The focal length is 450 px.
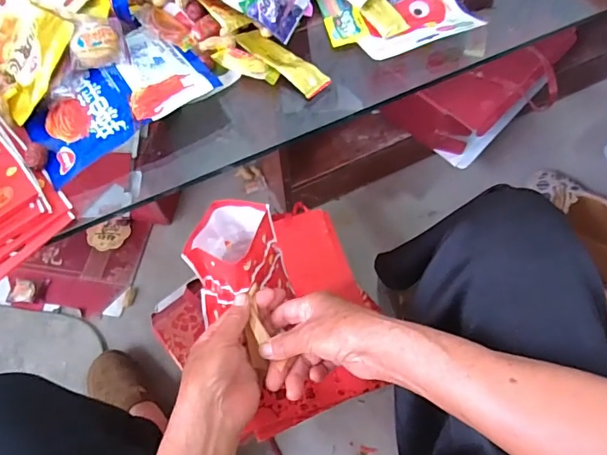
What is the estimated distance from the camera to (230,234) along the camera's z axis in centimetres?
50.2

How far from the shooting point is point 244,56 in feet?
1.454

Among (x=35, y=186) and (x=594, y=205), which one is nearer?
(x=35, y=186)

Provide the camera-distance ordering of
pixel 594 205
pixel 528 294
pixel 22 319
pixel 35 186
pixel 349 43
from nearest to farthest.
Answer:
pixel 528 294 → pixel 35 186 → pixel 349 43 → pixel 594 205 → pixel 22 319

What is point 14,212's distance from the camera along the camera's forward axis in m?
0.374

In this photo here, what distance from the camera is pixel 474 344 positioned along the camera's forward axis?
0.317 meters

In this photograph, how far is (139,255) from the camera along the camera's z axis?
88.5 centimetres

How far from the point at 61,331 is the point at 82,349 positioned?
0.184 ft

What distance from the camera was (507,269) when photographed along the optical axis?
1.102ft

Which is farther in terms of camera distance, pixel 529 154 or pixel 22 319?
pixel 529 154

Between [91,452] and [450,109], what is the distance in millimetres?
680

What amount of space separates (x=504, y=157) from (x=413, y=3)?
58.3 cm

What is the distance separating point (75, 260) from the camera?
34.71 inches

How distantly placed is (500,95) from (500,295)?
0.520 meters

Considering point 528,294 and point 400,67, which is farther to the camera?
point 400,67

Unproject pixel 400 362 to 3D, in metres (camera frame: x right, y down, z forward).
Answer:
(0.072, 0.100, 0.332)

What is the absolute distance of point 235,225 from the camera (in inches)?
19.65

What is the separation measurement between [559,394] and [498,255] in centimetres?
10.6

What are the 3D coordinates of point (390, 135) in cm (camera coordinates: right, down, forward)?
(16.7, -17.6, 85.5)

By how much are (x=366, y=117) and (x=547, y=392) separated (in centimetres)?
66.6

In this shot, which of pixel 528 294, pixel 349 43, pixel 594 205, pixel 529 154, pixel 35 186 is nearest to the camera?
pixel 528 294

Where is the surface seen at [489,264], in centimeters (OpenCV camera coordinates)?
(14.3, 2.9, 34.4)

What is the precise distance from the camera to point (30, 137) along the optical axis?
420mm
